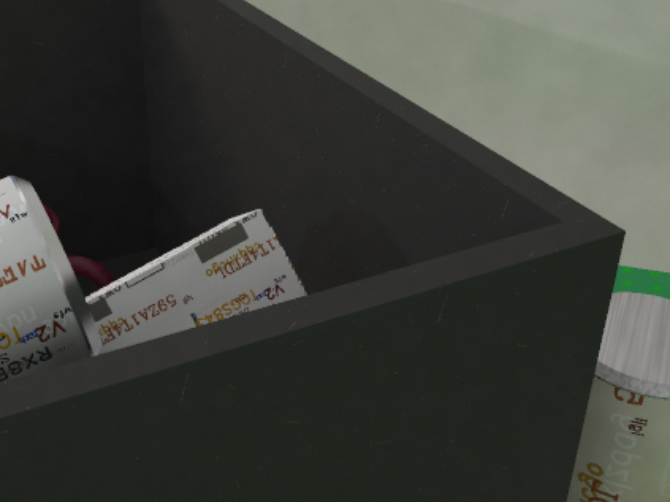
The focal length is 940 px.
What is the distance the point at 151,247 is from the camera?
0.675 metres

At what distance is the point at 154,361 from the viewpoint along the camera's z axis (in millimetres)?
225

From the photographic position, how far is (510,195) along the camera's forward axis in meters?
0.309

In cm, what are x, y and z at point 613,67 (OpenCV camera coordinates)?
(21.8, -14.6, 77.1)

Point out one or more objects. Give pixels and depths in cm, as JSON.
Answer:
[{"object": "can", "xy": [648, 428], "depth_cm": 41.2}]

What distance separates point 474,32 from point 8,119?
0.392 m

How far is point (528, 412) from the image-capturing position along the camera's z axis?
307 millimetres

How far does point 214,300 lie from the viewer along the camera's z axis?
340mm

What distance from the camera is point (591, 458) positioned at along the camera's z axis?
0.432 meters

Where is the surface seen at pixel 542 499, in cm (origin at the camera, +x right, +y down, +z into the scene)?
(7.0, 8.5, 33.7)

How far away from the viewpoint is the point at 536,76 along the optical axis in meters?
0.788

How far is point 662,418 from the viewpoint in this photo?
0.409 metres
